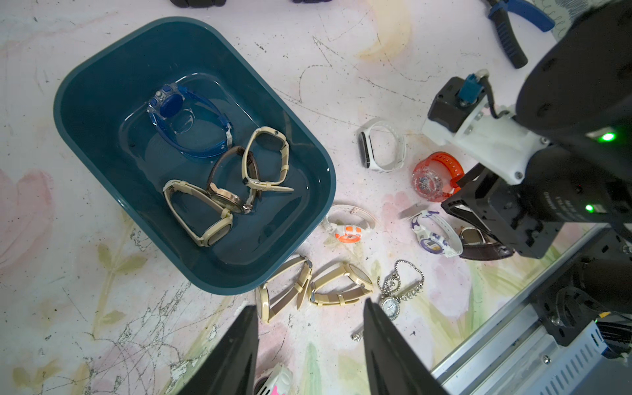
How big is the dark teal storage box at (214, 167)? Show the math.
Real size ~ 24.6 cm
Opposite edges: (106, 47), (291, 253)
Size in pixels = sqrt((291 - 106)**2 + (253 - 47)**2) = 277 px
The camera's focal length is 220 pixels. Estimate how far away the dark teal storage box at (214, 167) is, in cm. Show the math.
Distance from the camera = focal length * real size / size in pixels = 220 * 24.6 / 277 = 19.5 cm
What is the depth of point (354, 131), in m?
0.31
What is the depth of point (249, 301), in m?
0.25
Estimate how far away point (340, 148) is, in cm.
29.9
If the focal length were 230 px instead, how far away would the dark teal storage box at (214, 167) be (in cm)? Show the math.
Distance from the camera = focal length * real size / size in pixels = 230 * 24.6 / 277 = 20.4 cm
